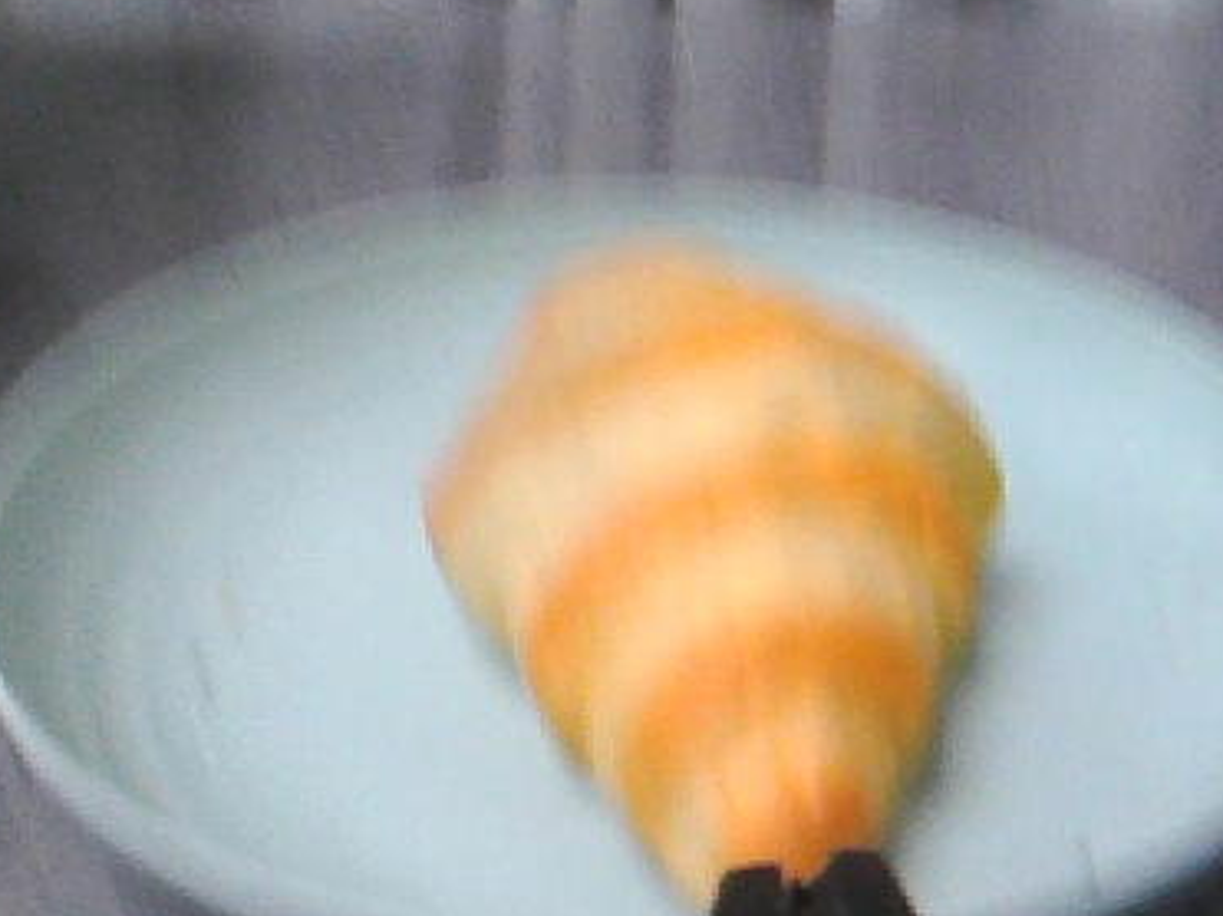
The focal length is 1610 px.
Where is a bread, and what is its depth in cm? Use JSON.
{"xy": [716, 505], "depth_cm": 21.2}
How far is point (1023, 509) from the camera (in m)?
0.289
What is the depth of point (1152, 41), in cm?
56.4
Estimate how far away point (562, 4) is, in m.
0.556
